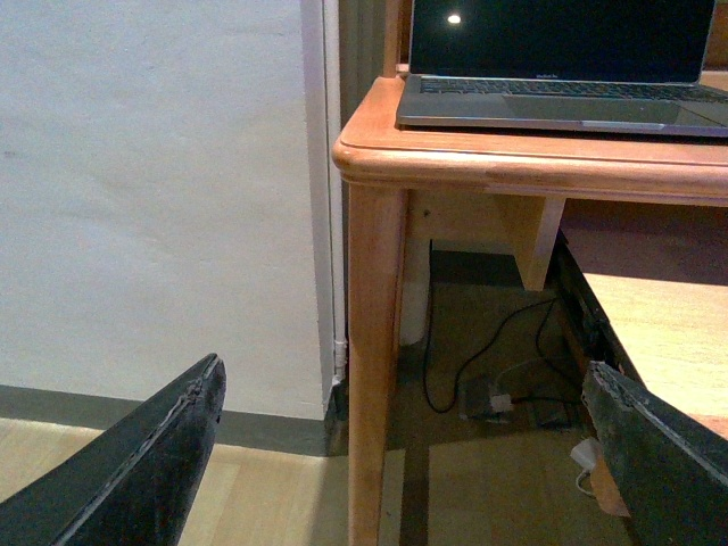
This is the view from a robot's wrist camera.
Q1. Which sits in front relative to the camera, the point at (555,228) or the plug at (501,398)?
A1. Comparing the point at (555,228) with the plug at (501,398), the nearer to the camera is the point at (555,228).

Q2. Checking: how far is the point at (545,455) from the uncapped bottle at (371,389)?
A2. This photo doesn't show any uncapped bottle.

